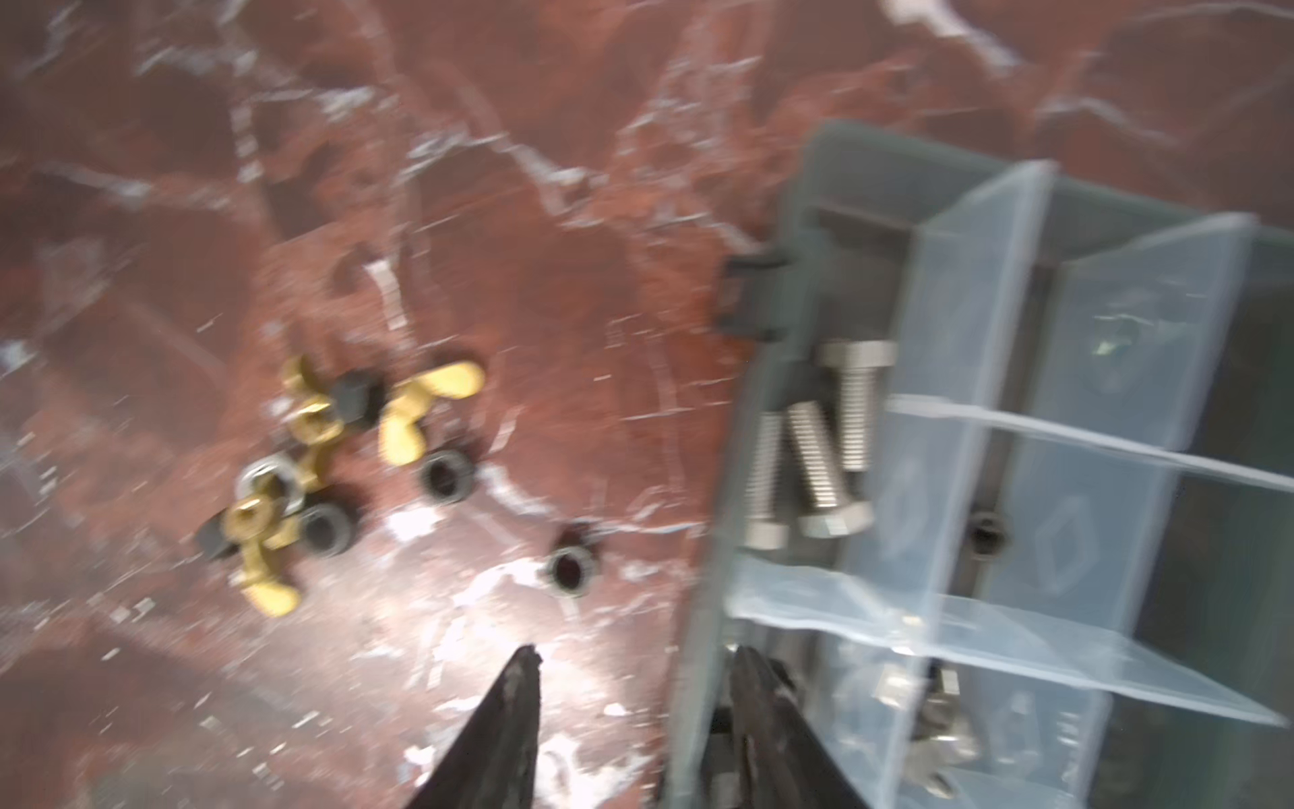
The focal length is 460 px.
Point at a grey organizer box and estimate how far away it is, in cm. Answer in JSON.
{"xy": [1152, 265], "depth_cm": 15.9}
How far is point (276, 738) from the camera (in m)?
0.201
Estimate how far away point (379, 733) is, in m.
0.202
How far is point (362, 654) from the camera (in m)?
0.200
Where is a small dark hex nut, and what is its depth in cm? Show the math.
Position in the image: (447, 473)
Endpoints: (419, 476), (474, 476)
Size in the image = 474 - 419 = 55 px
Actual size ≈ 2.3 cm
Distance from the camera = focal length × actual size / size in the image = 460 × 2.3 / 55 = 19.2 cm
